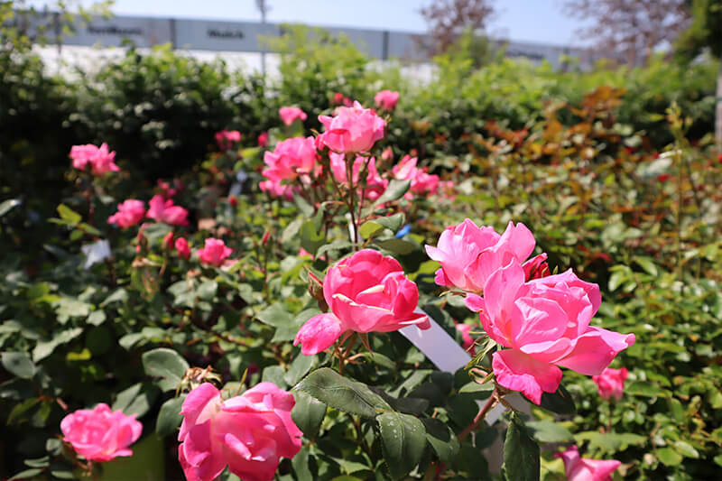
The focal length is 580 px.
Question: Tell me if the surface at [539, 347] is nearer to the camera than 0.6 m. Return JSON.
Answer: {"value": true}

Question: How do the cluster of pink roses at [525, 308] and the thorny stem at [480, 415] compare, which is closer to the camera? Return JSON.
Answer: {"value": "cluster of pink roses"}

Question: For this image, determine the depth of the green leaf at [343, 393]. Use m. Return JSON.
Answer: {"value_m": 0.332}

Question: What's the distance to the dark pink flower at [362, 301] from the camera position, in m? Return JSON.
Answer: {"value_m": 0.340}

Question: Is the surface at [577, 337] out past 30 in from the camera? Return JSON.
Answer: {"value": false}

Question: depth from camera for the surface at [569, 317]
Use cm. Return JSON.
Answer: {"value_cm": 29.8}

